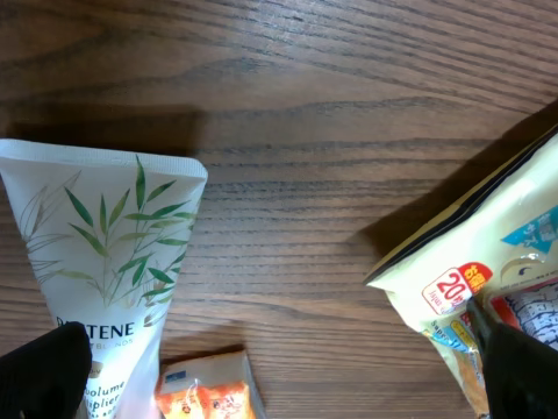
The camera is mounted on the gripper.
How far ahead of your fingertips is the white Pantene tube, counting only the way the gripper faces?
~57 mm
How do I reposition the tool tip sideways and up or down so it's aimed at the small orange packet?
Left by 40 mm and down by 104 mm
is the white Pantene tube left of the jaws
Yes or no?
Yes
